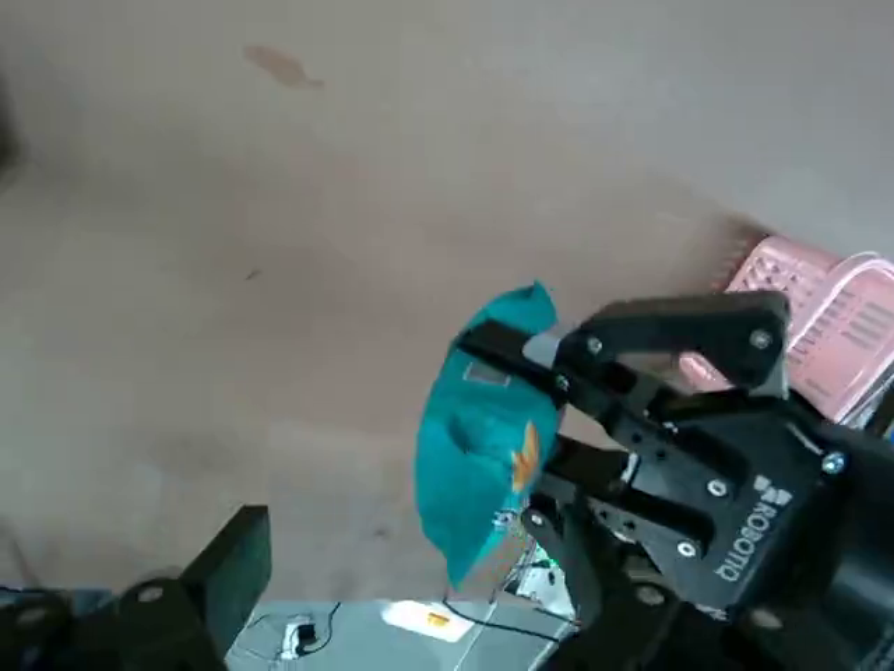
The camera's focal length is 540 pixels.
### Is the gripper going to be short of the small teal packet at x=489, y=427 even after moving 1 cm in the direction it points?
yes

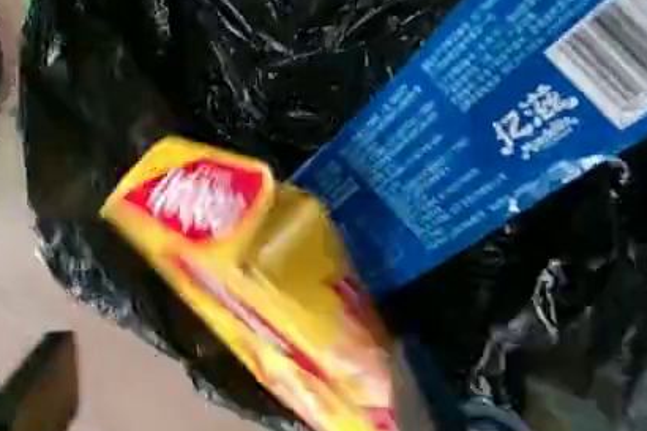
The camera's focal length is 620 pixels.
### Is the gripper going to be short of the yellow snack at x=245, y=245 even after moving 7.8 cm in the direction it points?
no

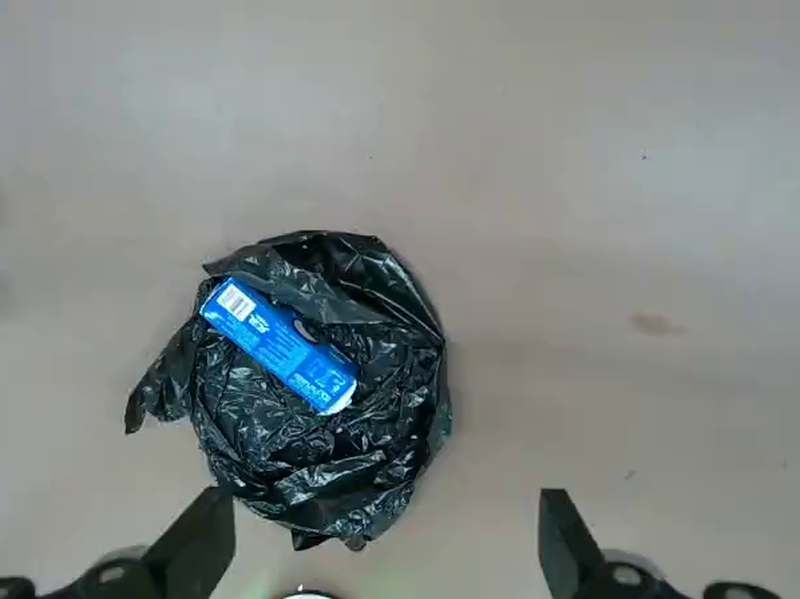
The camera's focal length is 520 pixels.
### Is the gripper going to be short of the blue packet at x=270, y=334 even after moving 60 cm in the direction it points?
no

